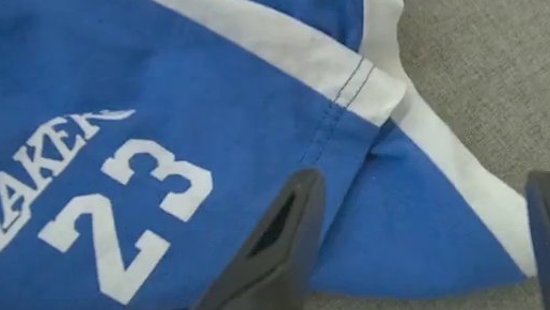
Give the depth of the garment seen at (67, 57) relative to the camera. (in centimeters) about 19 cm
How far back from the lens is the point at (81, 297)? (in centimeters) about 17 cm
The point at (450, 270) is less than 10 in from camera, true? yes
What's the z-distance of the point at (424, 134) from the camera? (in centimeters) about 19 cm
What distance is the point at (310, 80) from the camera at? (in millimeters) about 192 mm
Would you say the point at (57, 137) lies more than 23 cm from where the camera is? no
